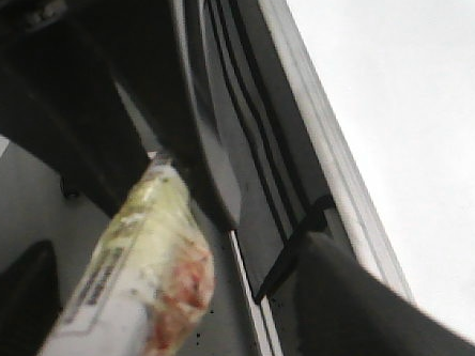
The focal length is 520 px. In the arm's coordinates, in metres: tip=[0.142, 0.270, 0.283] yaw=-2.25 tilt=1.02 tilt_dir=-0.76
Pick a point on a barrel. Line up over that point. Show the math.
Barrel: pixel (104, 315)
Spot straight below the gripper: (187, 275)
Offset right in the image ≈ -0.017 m
Offset up in the image ≈ -0.020 m
Image right, in the arm's axes = (cos(yaw), sin(yaw)) = (cos(-2.25), sin(-2.25)) = (-0.628, -0.778)
Image up, in the arm's axes = (-sin(yaw), cos(yaw)) = (0.778, -0.628)
Move = offset right * image right + offset up * image up = -0.017 * (-0.628, -0.778) + (-0.020) * (0.778, -0.628) = (-0.005, 0.026) m
New position = tip + move = (0.142, 0.270) + (-0.005, 0.026) = (0.137, 0.296) m
Distance to move = sqrt((-0.005)^2 + 0.026^2) = 0.026 m
Already lined up (within 0.02 m)? 0.026 >= 0.02, so no
